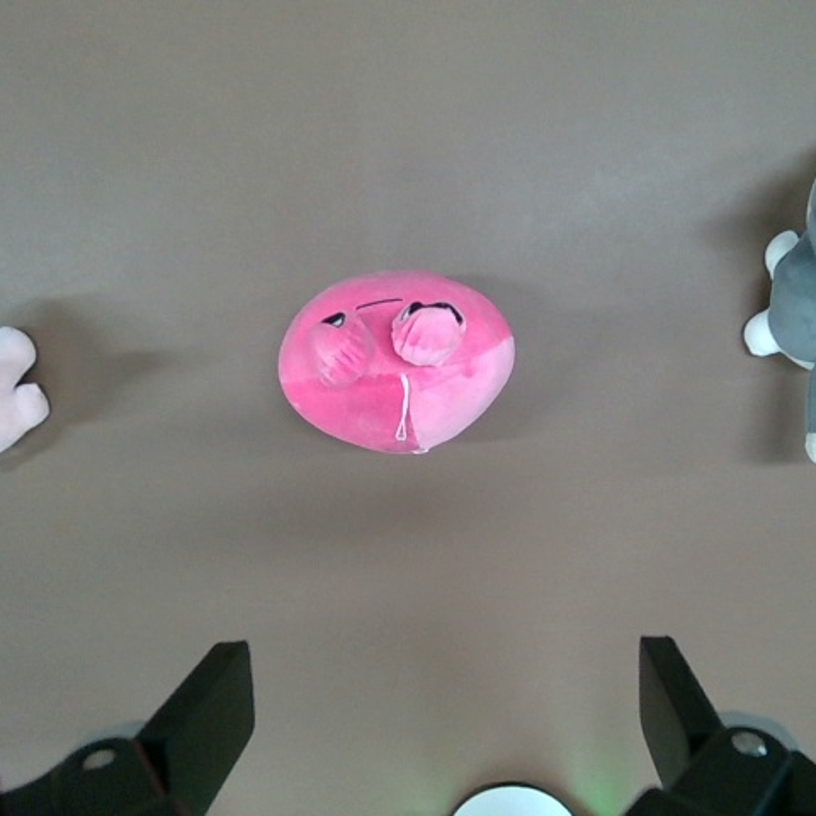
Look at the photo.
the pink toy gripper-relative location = left 5.2 cm, up 5.9 cm, forward 30.9 cm
